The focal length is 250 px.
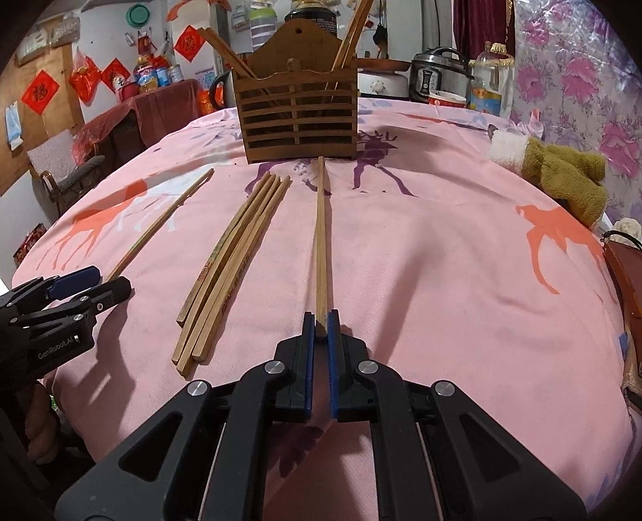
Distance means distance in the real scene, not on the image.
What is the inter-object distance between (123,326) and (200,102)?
2.29 meters

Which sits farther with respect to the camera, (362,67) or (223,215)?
(362,67)

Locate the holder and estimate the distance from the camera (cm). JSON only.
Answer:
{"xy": [299, 116], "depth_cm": 25.5}

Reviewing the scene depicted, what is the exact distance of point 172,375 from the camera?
0.339 feet

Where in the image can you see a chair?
[68,176]

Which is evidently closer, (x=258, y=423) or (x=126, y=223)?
(x=258, y=423)

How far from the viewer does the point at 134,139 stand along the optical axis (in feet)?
4.43

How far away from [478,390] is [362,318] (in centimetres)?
7.3

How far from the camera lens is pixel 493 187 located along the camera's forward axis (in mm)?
220

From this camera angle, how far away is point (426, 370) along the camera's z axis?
10.2 cm

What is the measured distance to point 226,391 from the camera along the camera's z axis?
0.227ft

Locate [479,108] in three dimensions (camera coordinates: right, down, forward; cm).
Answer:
(48.6, -45.6, 53.9)

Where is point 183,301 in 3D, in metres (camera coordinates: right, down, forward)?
(-0.089, 0.029, 0.140)

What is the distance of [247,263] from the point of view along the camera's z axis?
0.535 ft

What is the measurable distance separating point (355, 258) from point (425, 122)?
1.463 feet

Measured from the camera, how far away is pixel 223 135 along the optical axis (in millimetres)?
431

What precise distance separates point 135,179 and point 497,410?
0.52 metres

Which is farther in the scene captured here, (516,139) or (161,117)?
(161,117)

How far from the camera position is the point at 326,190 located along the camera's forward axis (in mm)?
227
